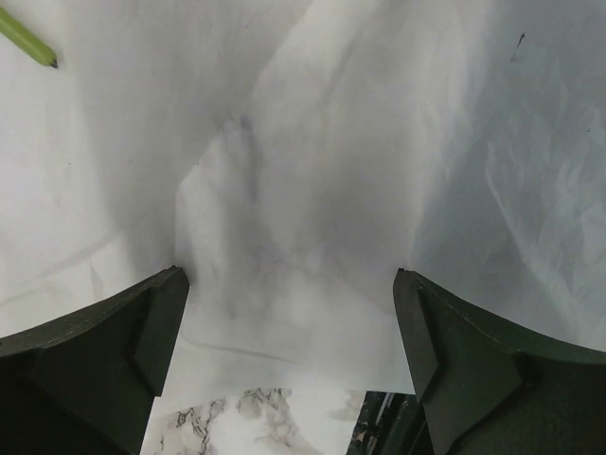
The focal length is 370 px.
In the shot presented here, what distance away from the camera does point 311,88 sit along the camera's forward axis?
0.118 meters

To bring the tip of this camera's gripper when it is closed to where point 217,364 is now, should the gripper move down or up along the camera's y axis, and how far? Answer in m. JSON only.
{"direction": "down", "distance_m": 0.047}

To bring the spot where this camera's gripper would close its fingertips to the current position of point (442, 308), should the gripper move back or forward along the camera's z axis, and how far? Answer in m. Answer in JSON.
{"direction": "back", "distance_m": 0.045}

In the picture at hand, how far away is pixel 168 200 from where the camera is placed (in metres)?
0.134

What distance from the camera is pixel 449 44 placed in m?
0.113

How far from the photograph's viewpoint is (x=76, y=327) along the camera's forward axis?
0.086 metres

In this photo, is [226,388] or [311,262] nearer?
[311,262]

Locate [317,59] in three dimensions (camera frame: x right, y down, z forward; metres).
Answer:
(0.003, -0.053, 0.112)

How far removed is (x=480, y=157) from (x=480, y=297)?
0.070 m

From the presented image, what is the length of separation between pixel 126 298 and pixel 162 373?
0.036 m

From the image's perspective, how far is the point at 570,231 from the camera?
0.153m

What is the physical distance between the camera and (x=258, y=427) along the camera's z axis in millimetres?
215

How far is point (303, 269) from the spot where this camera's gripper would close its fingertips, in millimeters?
10

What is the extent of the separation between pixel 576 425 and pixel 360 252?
102 millimetres

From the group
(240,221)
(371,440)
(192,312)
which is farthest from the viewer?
(371,440)

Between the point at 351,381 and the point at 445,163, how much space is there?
12.7 cm

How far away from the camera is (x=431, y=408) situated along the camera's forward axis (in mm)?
113

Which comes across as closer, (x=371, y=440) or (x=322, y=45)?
(x=322, y=45)

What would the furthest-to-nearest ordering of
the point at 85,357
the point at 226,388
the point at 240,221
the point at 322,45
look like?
the point at 226,388
the point at 240,221
the point at 322,45
the point at 85,357

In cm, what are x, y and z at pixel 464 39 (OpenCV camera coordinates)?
(4.9, -5.9, 11.3)

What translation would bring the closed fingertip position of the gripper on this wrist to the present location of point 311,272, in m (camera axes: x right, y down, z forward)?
(0.009, -0.002, 0.009)

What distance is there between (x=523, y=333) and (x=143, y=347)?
0.104 meters

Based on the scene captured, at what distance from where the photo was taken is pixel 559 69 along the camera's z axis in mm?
119

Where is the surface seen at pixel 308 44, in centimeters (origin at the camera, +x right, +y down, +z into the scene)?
(0.1, -5.6, 11.0)

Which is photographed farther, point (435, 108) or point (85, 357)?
point (435, 108)

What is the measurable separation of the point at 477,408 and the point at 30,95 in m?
0.150

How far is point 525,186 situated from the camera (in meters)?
0.141
